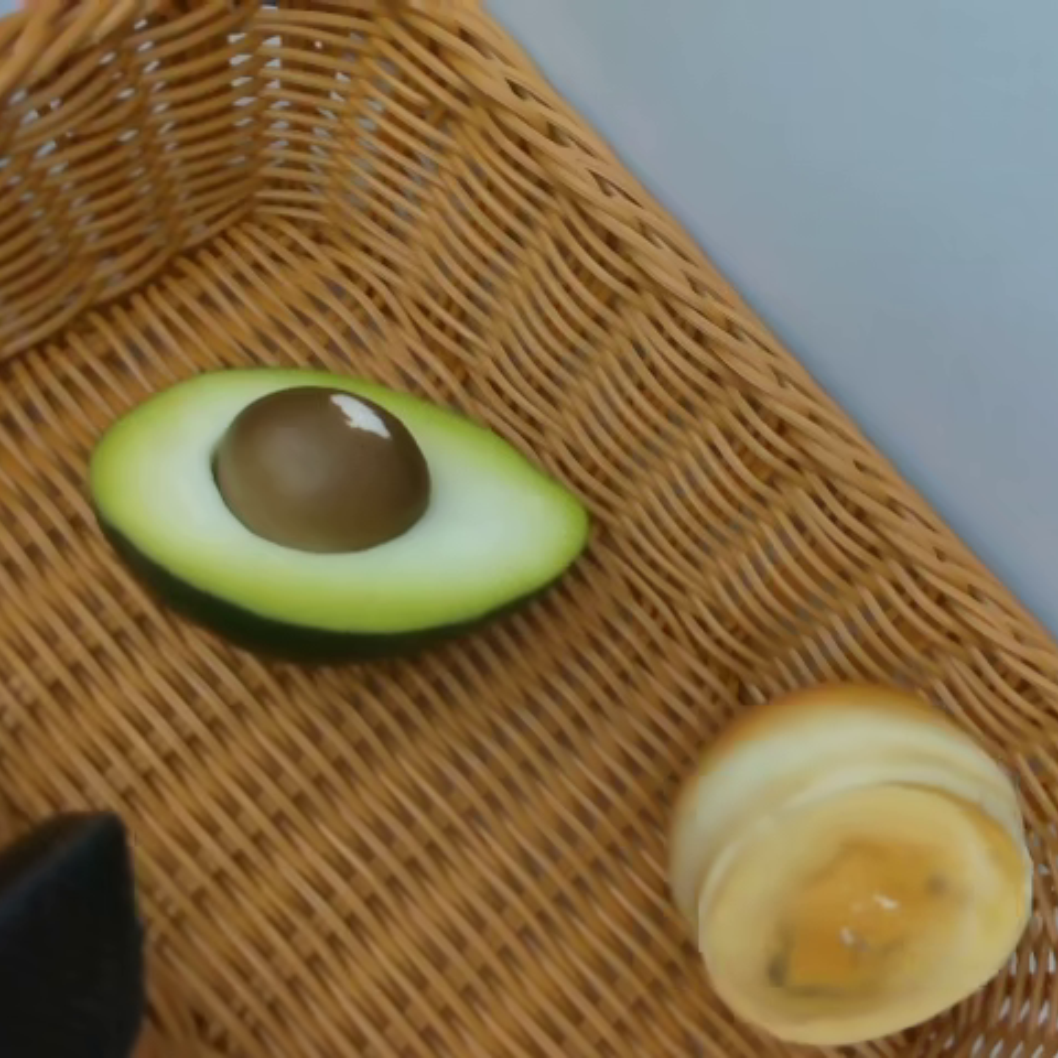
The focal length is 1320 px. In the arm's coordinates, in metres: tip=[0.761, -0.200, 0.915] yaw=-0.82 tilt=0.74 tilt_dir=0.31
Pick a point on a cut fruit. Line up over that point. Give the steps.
Cut fruit: pixel (862, 884)
Going straight down, the gripper lands at: (361, 894)
Error right in the image ≈ 0.076 m
Error up in the image ≈ 0.000 m
Image right, in the arm's axes = (cos(yaw), sin(yaw)) = (cos(-0.82), sin(-0.82)) = (0.682, -0.731)
Image up, in the arm's axes = (-sin(yaw), cos(yaw)) = (0.731, 0.682)
Move = error right * image right + error up * image up = 0.076 * (0.682, -0.731) + 0.000 * (0.731, 0.682) = (0.052, -0.056) m
Goal = tip + move = (0.761, -0.200) + (0.052, -0.056) = (0.813, -0.256) m
Distance to move = sqrt(0.052^2 + (-0.056)^2) = 0.076 m
Lined up already (within 0.02 m)? 0.076 >= 0.02, so no
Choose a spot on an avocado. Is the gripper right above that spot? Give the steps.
Avocado: pixel (331, 505)
Going straight down, the gripper lands at: (361, 894)
Error right in the image ≈ -0.016 m
Error up in the image ≈ 0.065 m
Image right, in the arm's axes = (cos(yaw), sin(yaw)) = (cos(-0.82), sin(-0.82)) = (0.682, -0.731)
Image up, in the arm's axes = (-sin(yaw), cos(yaw)) = (0.731, 0.682)
Move = error right * image right + error up * image up = -0.016 * (0.682, -0.731) + 0.065 * (0.731, 0.682) = (0.037, 0.056) m
Goal = tip + move = (0.761, -0.200) + (0.037, 0.056) = (0.798, -0.144) m
Distance to move = sqrt(0.037^2 + 0.056^2) = 0.067 m
Lined up (within 0.02 m)? 0.067 >= 0.02, so no
